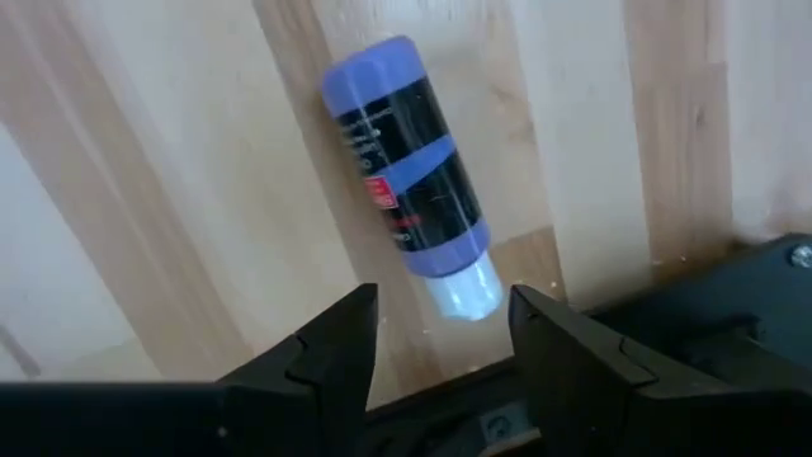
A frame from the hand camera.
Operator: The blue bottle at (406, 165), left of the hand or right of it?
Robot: Left.
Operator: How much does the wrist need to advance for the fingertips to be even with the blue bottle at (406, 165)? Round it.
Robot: Roughly 3cm.
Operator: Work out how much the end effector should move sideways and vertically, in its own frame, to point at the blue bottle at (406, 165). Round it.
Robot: Left by 1cm, up by 3cm.
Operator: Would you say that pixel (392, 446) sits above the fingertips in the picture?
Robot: No.
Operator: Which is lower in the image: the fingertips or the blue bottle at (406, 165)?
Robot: The fingertips.
